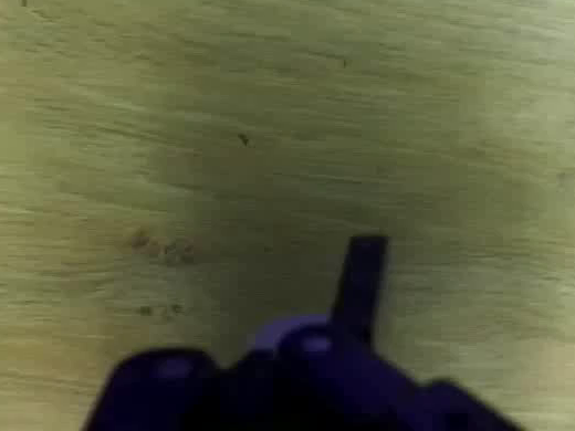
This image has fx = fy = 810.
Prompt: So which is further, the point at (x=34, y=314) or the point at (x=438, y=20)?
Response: the point at (x=34, y=314)

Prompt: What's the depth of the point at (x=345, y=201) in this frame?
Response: 32.4 centimeters

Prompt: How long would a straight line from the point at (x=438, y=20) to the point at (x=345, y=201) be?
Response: 8.0 centimeters

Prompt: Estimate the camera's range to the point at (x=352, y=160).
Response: 31.8 centimeters

